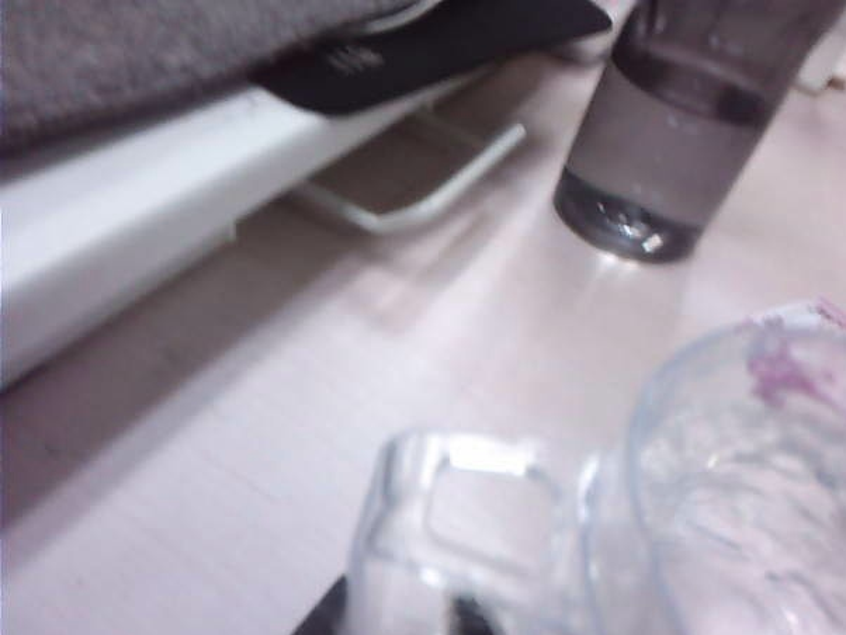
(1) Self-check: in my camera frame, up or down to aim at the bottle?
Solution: Up.
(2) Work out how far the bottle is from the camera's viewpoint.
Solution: 24.4 cm.
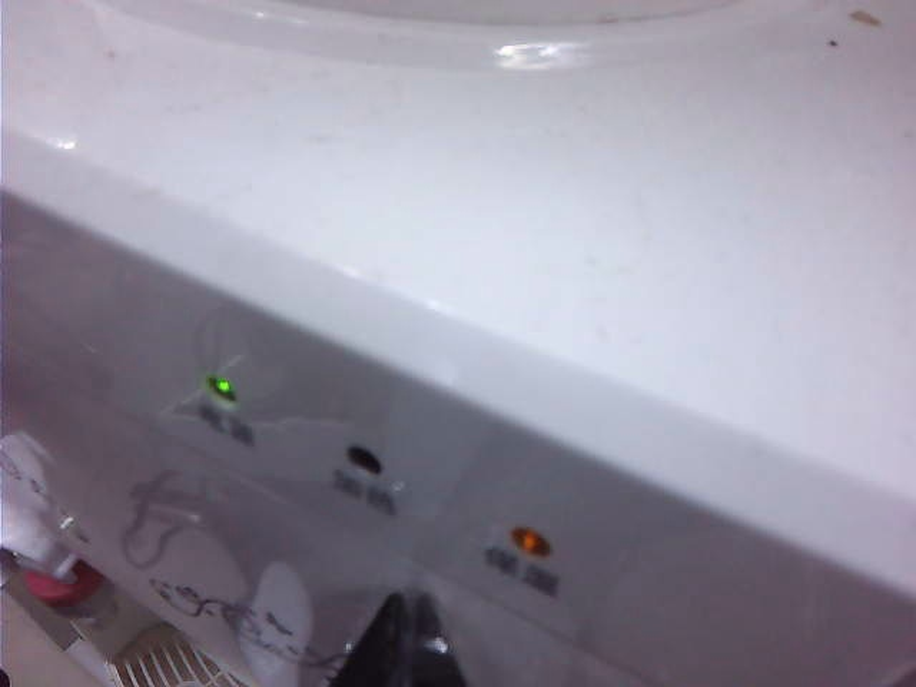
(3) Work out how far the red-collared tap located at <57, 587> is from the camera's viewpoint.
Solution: 23.5 cm.
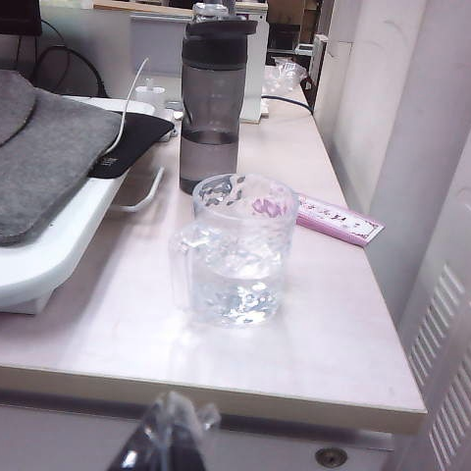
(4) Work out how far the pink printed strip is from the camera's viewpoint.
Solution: 49.0 cm.
